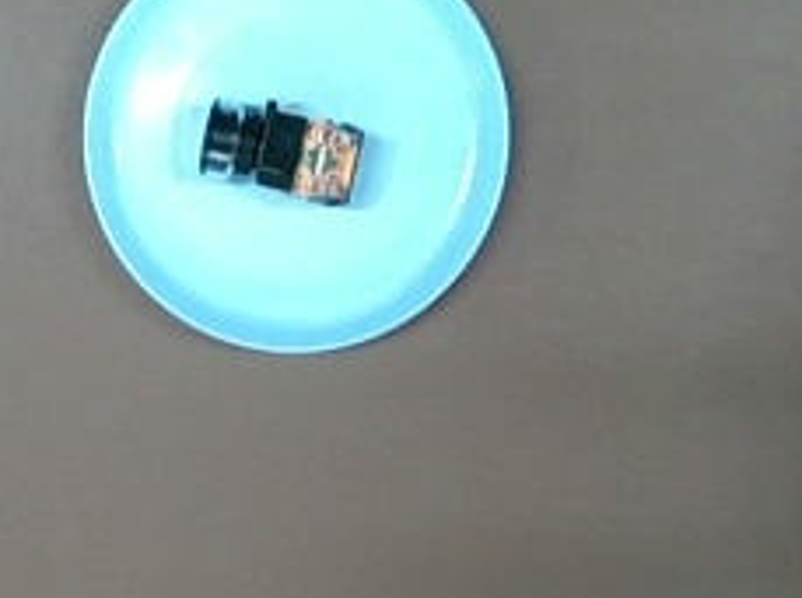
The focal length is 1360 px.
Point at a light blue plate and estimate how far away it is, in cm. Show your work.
Position in the image: (316, 15)
Edge pixels: (85, 136), (506, 136)
Size in pixels = 506 - 85 = 421 px
Actual size ≈ 18.4 cm
Depth = focal length × actual size / size in pixels = 1360 × 18.4 / 421 = 59.4 cm
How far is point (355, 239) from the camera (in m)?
0.610
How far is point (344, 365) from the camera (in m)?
0.626
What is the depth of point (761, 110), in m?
0.597
